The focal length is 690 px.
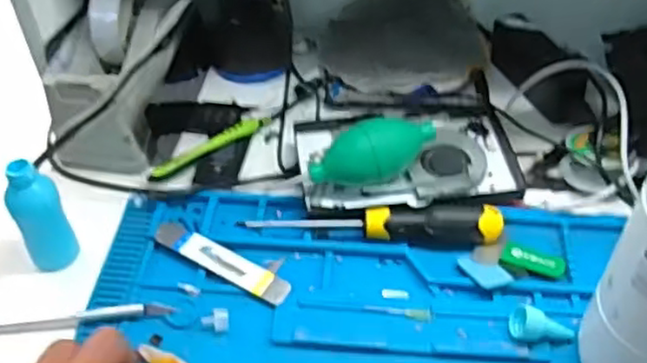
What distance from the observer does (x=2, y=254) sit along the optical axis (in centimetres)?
51.9

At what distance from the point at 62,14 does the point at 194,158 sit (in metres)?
0.163

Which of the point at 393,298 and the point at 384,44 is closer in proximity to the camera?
the point at 393,298

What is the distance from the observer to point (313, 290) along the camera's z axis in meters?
0.504

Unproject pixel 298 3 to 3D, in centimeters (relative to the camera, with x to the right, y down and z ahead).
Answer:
(-2.5, -17.9, 70.1)

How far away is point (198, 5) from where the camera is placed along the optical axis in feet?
2.216

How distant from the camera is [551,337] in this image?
0.457 m

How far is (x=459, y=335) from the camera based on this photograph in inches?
18.45

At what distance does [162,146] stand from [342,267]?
0.217 m

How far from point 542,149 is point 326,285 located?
0.783ft

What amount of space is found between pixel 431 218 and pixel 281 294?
0.416 feet

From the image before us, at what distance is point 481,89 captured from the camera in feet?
2.221

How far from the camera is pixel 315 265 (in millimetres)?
523

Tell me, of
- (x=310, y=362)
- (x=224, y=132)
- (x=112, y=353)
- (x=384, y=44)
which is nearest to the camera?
(x=112, y=353)

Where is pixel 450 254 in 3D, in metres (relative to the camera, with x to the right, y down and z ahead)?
(0.097, 0.056, 0.521)

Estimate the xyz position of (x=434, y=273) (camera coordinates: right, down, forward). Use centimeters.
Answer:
(8.3, 6.9, 51.2)

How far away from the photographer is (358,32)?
2.353 feet

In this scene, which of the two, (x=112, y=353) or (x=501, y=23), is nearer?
(x=112, y=353)

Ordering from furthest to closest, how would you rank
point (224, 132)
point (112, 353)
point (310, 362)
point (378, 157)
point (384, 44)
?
1. point (384, 44)
2. point (224, 132)
3. point (378, 157)
4. point (310, 362)
5. point (112, 353)

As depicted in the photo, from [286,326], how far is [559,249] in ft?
0.725

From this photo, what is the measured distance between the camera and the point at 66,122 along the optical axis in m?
0.561

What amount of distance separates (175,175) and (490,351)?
11.57 inches

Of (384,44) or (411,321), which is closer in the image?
(411,321)
